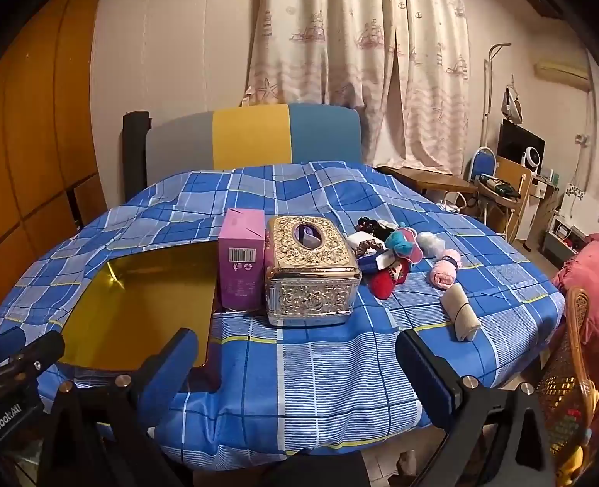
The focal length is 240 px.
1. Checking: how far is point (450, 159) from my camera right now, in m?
1.339 metres
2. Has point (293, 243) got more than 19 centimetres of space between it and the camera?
Yep
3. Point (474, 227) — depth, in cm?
66.6 centimetres
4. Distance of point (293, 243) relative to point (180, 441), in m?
0.290 metres
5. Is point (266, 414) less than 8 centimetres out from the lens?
Nope
